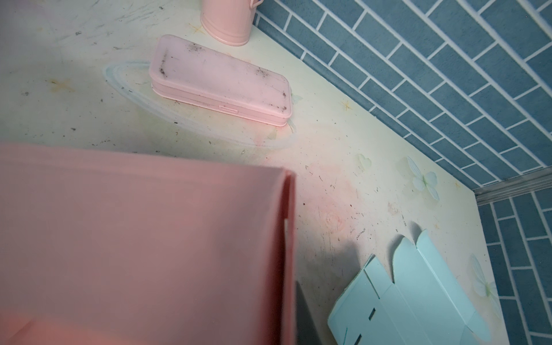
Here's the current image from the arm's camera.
[request] Compared with the spot now at the image centre, does the flat blue box blank at pixel (418, 298) slip out of the picture later or earlier when the camera turns right?
[reply] later
[request] If I push the flat blue box blank at pixel (418, 298) from its right side, will it move toward the centre or away from the centre of the photo?
[reply] toward the centre
